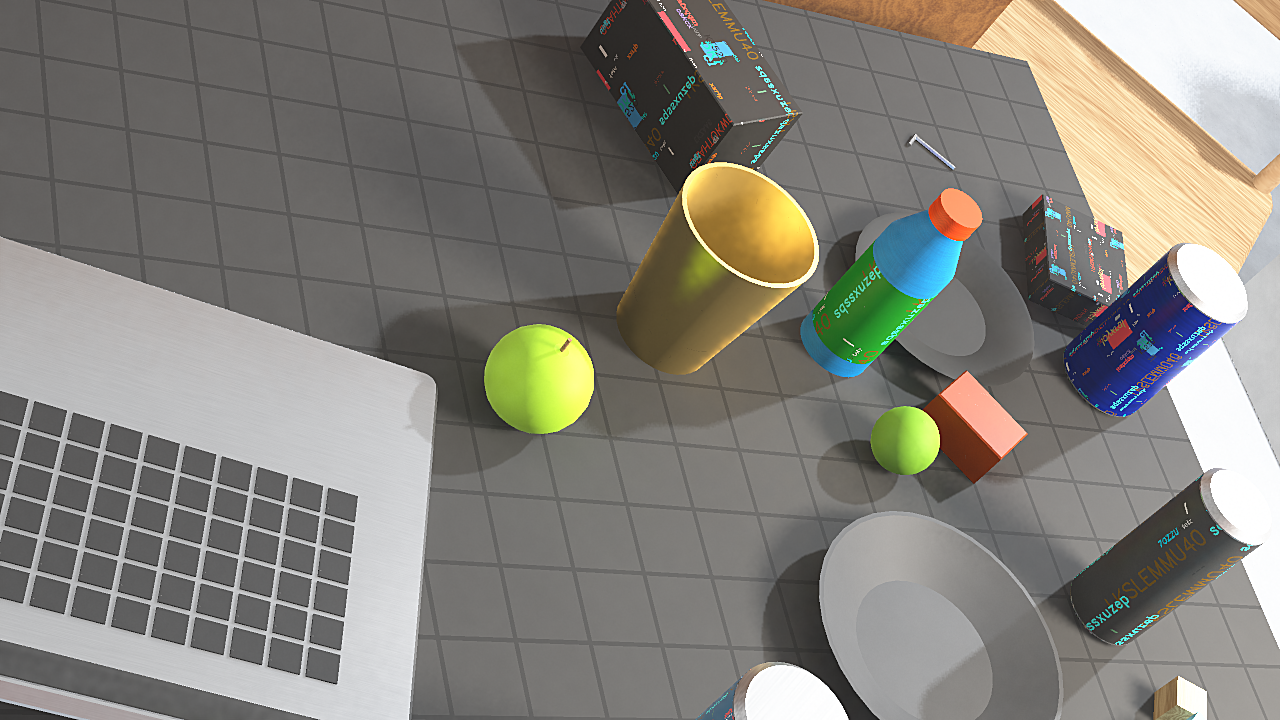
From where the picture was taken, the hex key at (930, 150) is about 150 centimetres away.
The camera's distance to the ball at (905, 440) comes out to 124 centimetres.
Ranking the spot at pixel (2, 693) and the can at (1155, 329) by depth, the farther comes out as the can at (1155, 329).
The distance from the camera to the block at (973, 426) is 129 centimetres.
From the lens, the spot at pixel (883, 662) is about 117 centimetres away.
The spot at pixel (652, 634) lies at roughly 111 centimetres from the camera.
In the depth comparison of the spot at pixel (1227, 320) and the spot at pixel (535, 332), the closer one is the spot at pixel (535, 332).
